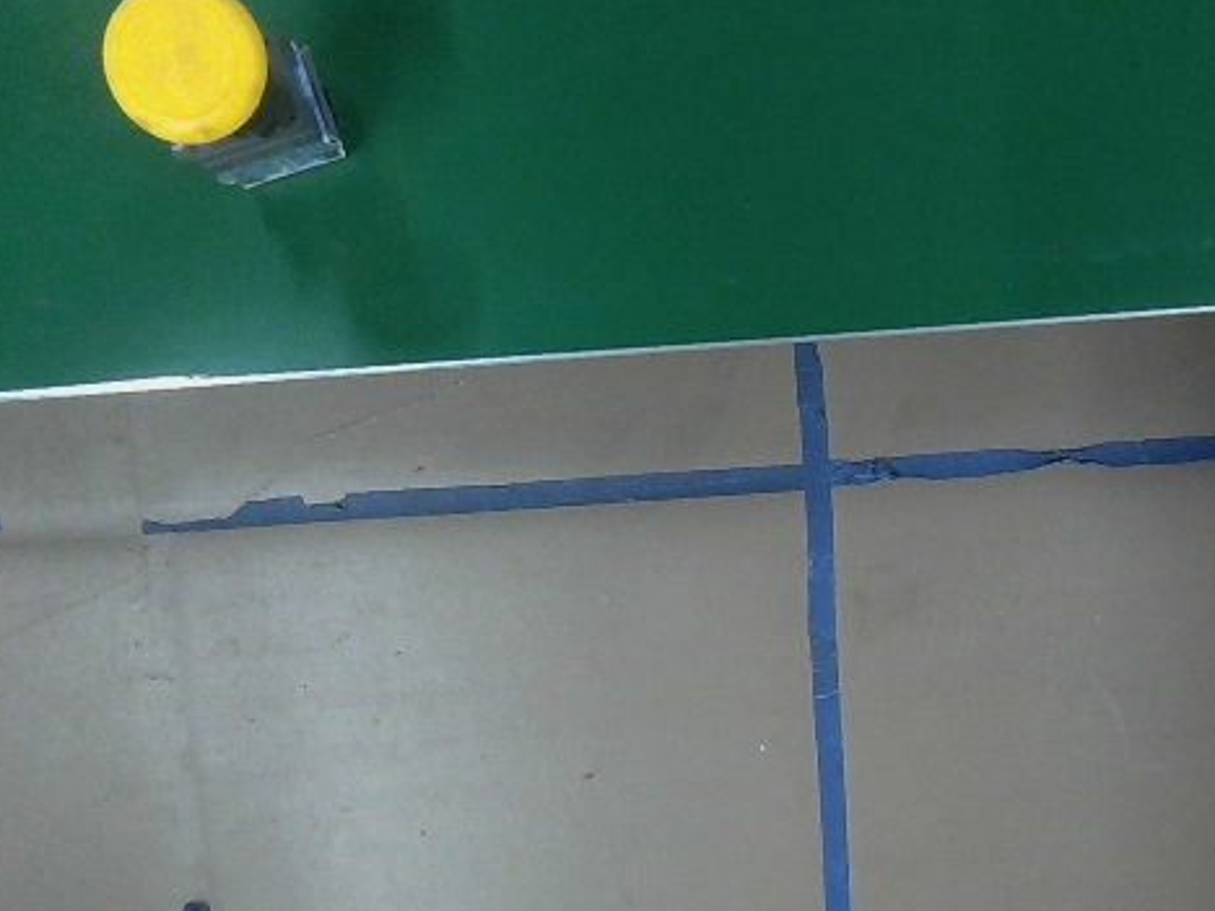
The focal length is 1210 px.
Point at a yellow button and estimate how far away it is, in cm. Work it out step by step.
Pixel: (185, 53)
Opposite edges: (105, 60), (266, 60)
Apparent size = 266 - 105 = 161 px
Real size ≈ 3.9 cm
Depth = focal length × real size / apparent size = 1210 × 3.9 / 161 = 29.3 cm
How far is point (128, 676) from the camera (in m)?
0.45
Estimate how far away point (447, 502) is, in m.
0.45
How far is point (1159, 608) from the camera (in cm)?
46.8
